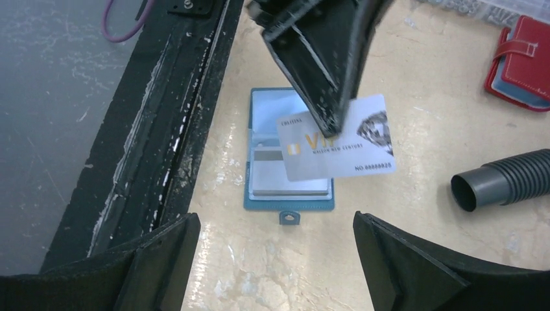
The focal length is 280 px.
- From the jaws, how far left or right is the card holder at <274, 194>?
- left 0.1 in
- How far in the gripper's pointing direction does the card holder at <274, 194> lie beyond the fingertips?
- around 5.0 in
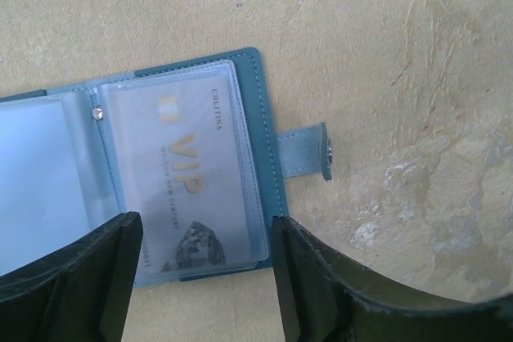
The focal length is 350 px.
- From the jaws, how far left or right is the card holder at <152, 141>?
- left 1.0 in
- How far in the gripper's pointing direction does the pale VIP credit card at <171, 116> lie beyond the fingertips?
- around 1.6 in
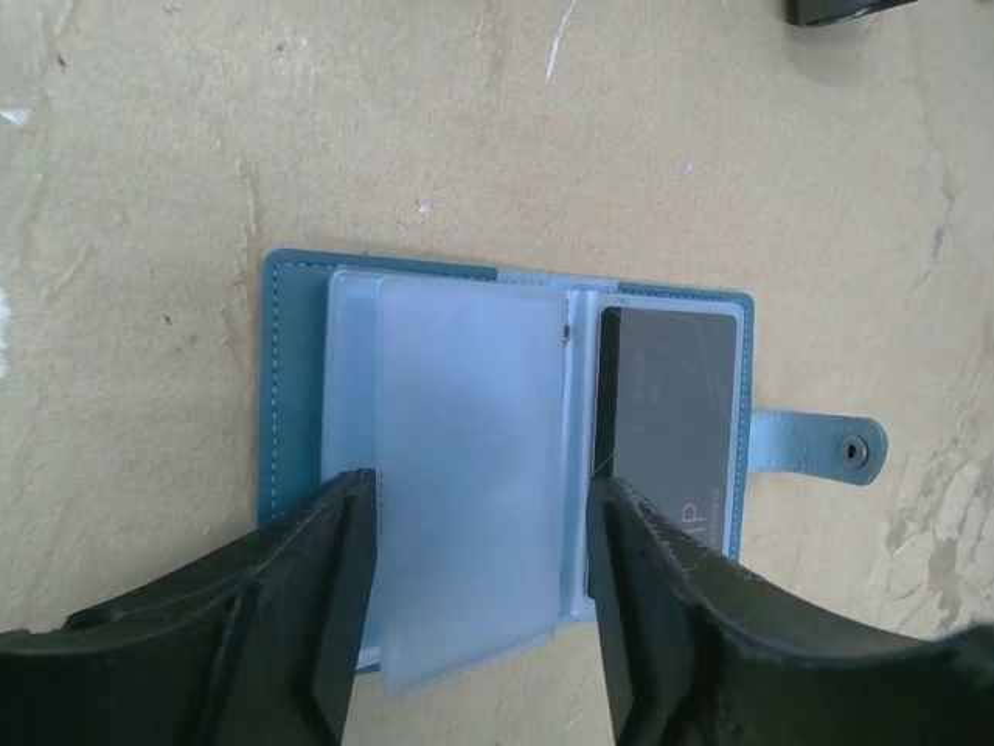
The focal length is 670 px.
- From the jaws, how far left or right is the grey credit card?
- right 2.1 in
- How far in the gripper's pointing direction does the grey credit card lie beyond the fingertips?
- around 2.0 in
